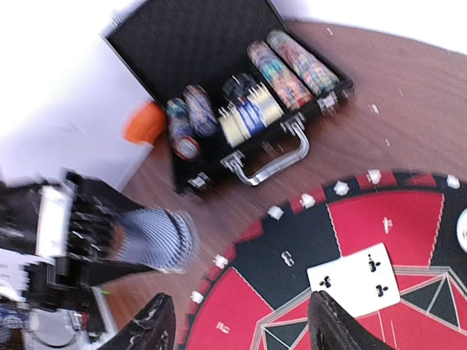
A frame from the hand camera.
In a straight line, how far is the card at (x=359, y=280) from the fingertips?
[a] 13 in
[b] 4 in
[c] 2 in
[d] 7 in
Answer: [d] 7 in
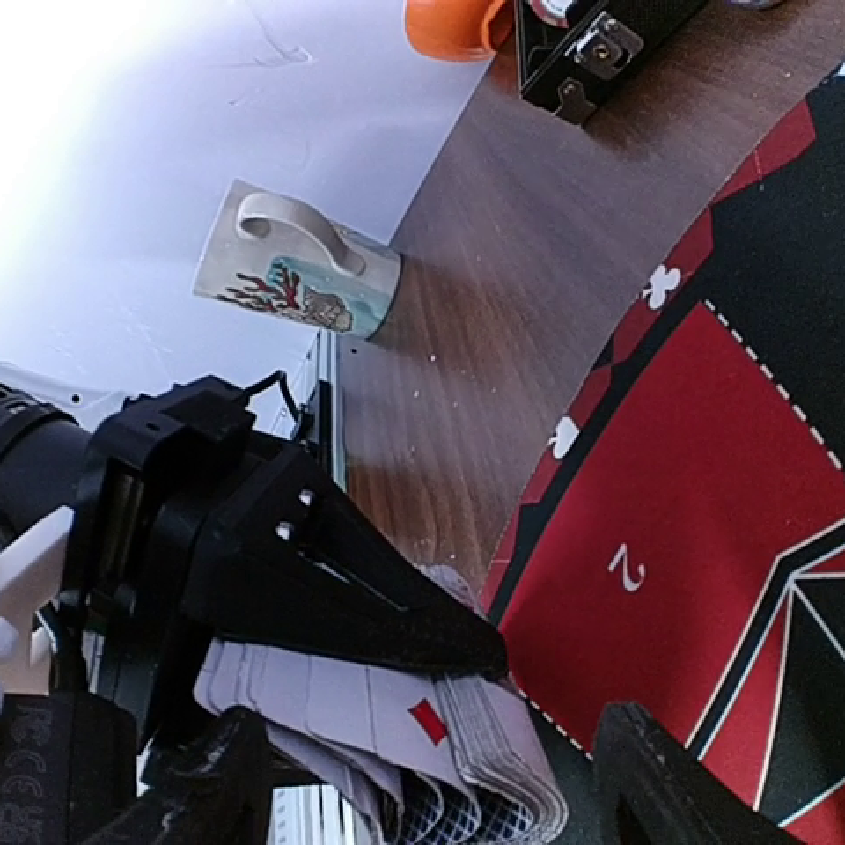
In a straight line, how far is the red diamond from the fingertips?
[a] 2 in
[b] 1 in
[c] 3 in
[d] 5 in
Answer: [b] 1 in
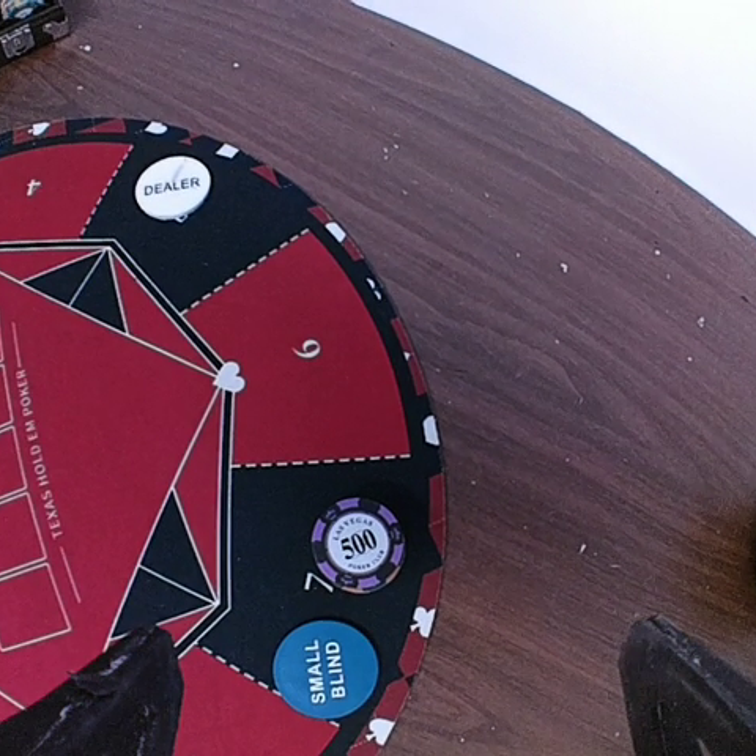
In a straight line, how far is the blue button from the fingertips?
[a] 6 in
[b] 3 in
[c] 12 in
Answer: [a] 6 in
